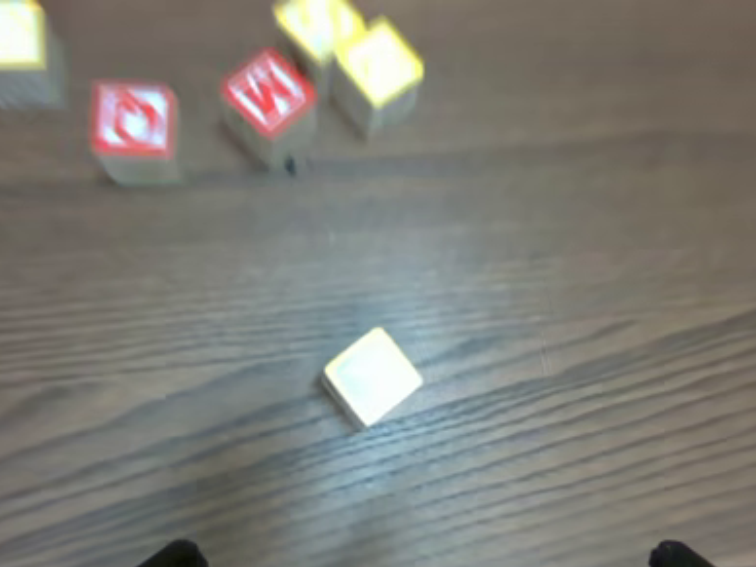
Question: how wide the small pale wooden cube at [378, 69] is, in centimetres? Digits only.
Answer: 4.2

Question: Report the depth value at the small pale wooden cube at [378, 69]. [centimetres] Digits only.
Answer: 27.3

